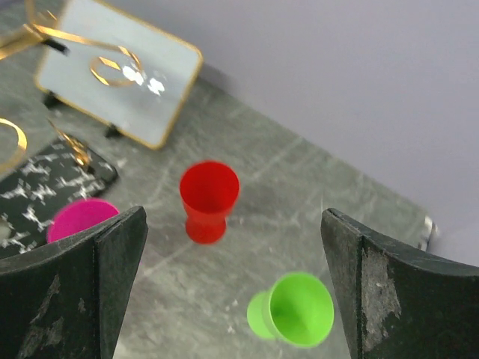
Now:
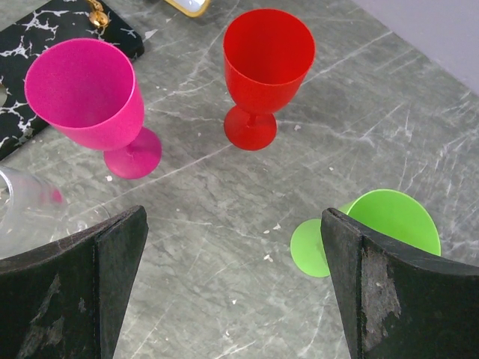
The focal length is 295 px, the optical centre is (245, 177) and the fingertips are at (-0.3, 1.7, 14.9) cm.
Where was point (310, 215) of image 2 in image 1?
[259, 289]
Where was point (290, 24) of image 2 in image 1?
[223, 170]
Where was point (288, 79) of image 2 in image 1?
[226, 207]
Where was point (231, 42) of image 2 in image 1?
[184, 188]
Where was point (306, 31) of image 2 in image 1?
[233, 174]
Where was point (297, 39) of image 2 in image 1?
[228, 180]
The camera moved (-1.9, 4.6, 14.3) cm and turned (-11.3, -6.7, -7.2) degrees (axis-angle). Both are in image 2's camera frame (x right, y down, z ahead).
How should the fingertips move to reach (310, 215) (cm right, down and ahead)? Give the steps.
Same point in image 1: (259, 289)
Lens distortion: small
Without the rotation = (259, 289) rotated by (11.3, 6.7, 7.2) degrees = (282, 230)
Parallax in x = 282 - 310 = -28 px
Pixels from centre = 282 - 245 = 37 px
Depth = (focal length * move right - pixels from centre * move ahead) / parallax = (295 * (-1.9) - 37 * 14.3) / (-28) = (-560.5 - 529.1) / (-28) = -1089.6 / (-28) = 38.9 cm
Right of the camera ~ 8.7 cm
Down from the camera ~ 5.1 cm
From the fingertips = (right, down, depth) - fingertips = (8.7, 5.1, 38.9) - (-0.3, 1.7, 14.9) = (9.0, 3.4, 24.0) cm
Between the fingers? no
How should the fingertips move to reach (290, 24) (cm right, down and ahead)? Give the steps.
Same point in image 1: (223, 170)
Lens distortion: small
Without the rotation = (223, 170) rotated by (11.3, 6.7, 7.2) degrees = (262, 110)
Parallax in y = 110 - 24 = 86 px
Pixels from centre = 110 - 177 = -67 px
Depth = (focal length * move down - pixels from centre * move ahead) / parallax = (295 * 4.6 - (-67) * 14.3) / 86 = (1357 - (-958.1)) / 86 = 2315.1 / 86 = 26.9 cm
Right of the camera = (x - centre x) * depth / focal length = (290 - 245) * 26.9 / 295 = 4.1 cm
Down from the camera = (y - centre y) * depth / focal length = (24 - 177) * 26.9 / 295 = -14.0 cm
From the fingertips = (right, down, depth) - fingertips = (4.1, -14.0, 26.9) - (-0.3, 1.7, 14.9) = (4.4, -15.7, 12.0) cm
Between the fingers? no
